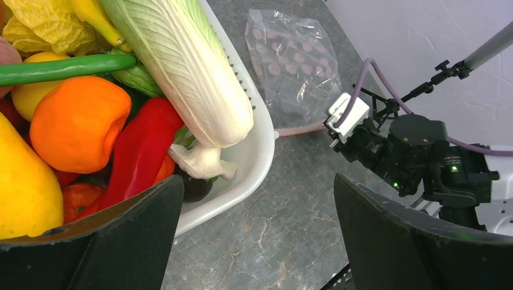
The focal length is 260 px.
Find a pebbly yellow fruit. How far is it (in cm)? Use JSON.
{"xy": [31, 194], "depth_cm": 18.5}
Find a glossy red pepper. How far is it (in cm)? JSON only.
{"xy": [143, 143], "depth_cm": 24.3}
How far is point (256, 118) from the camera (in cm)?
29.3
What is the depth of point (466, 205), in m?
0.343
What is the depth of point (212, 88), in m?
0.231
